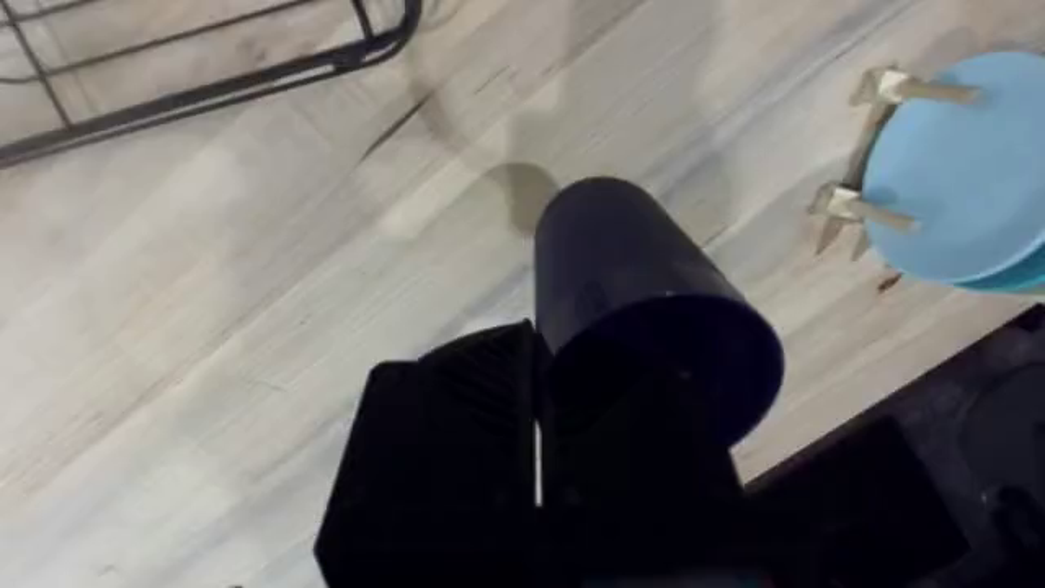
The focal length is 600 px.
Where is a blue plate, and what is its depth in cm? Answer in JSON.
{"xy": [956, 164], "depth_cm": 30.5}
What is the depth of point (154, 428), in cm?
40.3
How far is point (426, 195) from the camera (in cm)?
35.9
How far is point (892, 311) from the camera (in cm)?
40.0
